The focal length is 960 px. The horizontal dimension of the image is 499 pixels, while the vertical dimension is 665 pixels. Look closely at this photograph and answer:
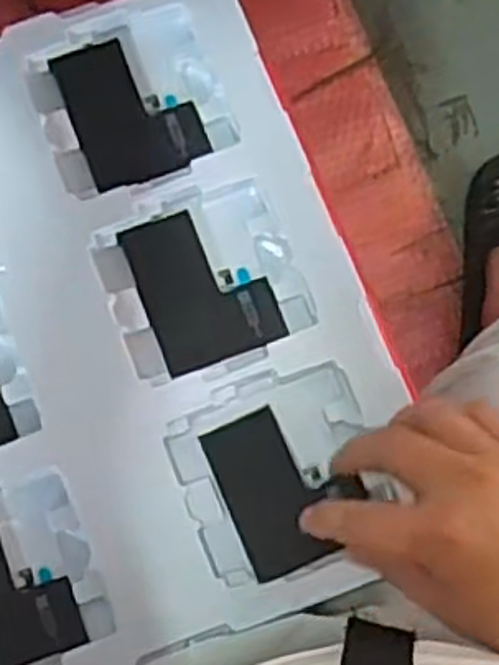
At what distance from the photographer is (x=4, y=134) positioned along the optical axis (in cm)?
48.0

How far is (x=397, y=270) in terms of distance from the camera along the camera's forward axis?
102.2 centimetres

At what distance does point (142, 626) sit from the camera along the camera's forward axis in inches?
16.70

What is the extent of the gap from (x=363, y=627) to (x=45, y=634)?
0.16 m

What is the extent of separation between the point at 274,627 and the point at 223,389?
11.3 cm

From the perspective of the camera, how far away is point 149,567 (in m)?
0.43

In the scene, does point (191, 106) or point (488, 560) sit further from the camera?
point (191, 106)

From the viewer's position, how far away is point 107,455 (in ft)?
1.46

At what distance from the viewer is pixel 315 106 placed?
3.437 ft

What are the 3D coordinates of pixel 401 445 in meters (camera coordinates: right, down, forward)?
(0.061, 0.045, 0.386)

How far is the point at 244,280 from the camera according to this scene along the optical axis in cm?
47.3

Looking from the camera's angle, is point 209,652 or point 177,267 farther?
point 177,267

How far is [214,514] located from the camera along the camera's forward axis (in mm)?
439

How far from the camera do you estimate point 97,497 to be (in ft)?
1.44

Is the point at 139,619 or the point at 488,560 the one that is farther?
the point at 139,619

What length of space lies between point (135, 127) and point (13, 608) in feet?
0.79

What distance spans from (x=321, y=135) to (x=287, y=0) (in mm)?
161

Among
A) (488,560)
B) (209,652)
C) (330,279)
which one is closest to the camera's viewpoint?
(488,560)

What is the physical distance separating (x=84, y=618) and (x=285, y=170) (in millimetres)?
235

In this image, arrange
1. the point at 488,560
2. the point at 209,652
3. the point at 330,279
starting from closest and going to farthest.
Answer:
the point at 488,560 < the point at 209,652 < the point at 330,279

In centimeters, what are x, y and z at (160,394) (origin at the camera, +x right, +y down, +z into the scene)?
(-4.2, 3.0, 45.5)

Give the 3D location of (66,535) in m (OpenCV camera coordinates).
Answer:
(-0.085, 0.095, 0.440)

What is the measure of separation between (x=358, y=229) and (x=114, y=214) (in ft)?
1.93
